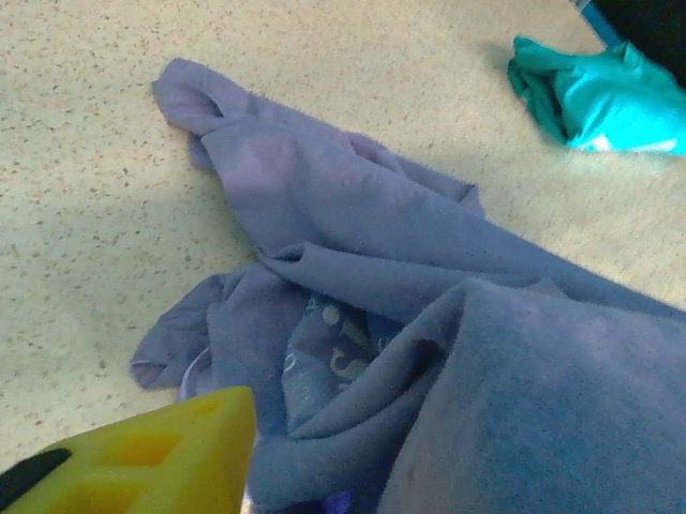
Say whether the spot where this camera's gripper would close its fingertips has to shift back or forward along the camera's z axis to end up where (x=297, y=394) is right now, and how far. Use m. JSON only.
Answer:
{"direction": "forward", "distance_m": 0.123}

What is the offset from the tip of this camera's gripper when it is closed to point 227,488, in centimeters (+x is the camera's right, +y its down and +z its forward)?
(-2.3, 0.9, -1.6)

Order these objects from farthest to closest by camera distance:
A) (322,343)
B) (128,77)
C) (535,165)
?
(535,165)
(128,77)
(322,343)

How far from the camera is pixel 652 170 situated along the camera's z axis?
1.677 ft

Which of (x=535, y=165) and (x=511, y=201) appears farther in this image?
(x=535, y=165)

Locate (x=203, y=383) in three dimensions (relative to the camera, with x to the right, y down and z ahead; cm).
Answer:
(-8.2, 7.5, 24.5)

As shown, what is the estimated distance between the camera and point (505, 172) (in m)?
0.429

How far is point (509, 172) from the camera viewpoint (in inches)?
16.97

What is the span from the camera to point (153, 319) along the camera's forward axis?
27.0 centimetres

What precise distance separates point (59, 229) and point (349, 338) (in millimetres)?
207

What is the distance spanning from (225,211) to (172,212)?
3.8 centimetres

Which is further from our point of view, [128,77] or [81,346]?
[128,77]

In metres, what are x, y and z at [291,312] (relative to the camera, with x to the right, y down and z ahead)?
(-0.032, 0.034, 0.256)

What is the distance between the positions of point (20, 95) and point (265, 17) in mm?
232

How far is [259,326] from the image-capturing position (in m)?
0.245

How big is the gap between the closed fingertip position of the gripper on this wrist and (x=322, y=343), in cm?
14.6

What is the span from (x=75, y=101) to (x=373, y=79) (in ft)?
0.885

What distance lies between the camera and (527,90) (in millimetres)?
482

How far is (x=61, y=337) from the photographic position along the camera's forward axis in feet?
0.820

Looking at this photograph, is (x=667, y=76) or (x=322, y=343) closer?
(x=322, y=343)

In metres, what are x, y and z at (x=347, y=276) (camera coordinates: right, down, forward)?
(0.003, 0.012, 0.243)

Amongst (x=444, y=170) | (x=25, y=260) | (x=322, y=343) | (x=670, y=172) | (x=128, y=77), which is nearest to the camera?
(x=322, y=343)

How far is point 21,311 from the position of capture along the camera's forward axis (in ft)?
0.819

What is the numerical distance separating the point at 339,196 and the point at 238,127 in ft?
0.314

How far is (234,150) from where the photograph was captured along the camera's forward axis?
0.289 metres

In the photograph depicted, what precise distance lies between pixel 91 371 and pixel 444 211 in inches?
9.16

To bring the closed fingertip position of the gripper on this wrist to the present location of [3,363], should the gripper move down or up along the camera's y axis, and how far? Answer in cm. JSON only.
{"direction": "down", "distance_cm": 2.7}
